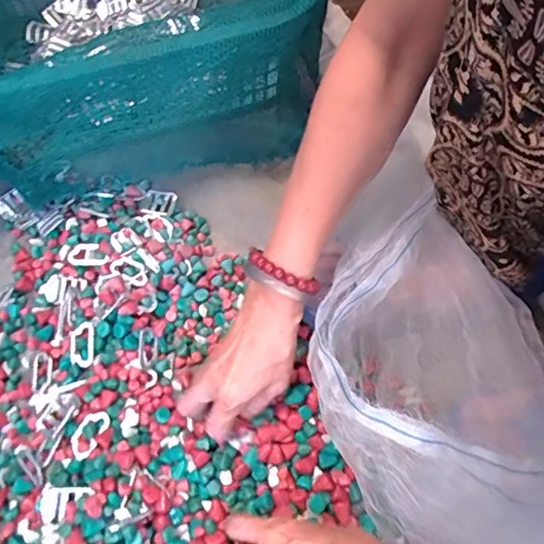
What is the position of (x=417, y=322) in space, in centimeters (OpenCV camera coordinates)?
(12.3, 4.1, 46.3)

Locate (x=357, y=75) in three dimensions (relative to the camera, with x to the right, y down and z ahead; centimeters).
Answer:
(5.7, -13.2, 35.6)

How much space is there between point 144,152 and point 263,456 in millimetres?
384

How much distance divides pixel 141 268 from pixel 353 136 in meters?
0.268

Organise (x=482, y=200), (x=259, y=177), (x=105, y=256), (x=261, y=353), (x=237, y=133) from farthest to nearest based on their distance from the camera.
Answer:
(x=237, y=133), (x=259, y=177), (x=105, y=256), (x=261, y=353), (x=482, y=200)

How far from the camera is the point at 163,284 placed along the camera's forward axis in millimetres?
547

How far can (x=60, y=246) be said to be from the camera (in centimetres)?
56.8

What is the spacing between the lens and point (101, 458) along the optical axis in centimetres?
46.8

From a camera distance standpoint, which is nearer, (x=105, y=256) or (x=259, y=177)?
(x=105, y=256)

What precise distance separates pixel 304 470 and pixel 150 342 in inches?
7.23

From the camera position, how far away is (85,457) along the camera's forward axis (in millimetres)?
469

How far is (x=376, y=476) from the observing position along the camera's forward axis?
38.3 cm

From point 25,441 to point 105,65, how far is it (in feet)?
1.119

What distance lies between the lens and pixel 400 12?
0.317 meters

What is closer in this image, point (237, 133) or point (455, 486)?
point (455, 486)

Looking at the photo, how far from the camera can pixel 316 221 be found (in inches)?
15.49

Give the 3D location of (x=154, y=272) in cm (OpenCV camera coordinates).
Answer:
(-11.9, -0.1, 55.3)

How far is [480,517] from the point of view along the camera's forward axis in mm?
355

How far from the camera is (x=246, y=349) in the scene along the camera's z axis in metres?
0.427

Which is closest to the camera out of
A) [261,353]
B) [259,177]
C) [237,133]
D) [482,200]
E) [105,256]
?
[482,200]

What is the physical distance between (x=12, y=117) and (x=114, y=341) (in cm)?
23.3

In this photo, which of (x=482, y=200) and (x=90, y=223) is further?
(x=90, y=223)

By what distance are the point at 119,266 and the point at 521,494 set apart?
15.36 inches
